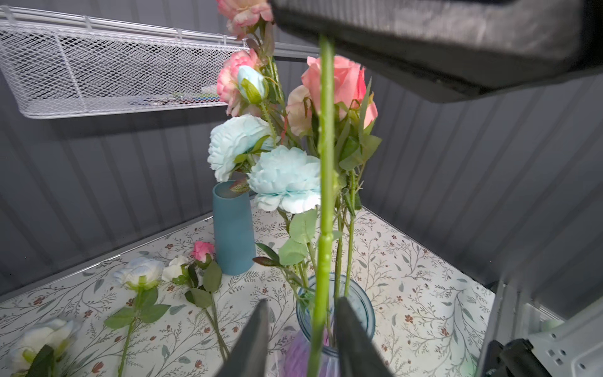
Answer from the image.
1. Report the distance the vase at 233,224 lies ahead of the fingertips along the gripper's heading. I need it in cm.
Still 31 centimetres.
2. Tell me the distance from the viewpoint to the green stem at 327,46. I need it in cm.
Estimated at 7 centimetres.
3. Aligning with the green stem at 327,46. Lateral correction? Vertical correction? I need it in cm.
The offset is 1 centimetre right and 10 centimetres up.
4. What's the left-right separation from the fingertips to the vase at 233,224? I need it in cm.
Close to 14 centimetres left.
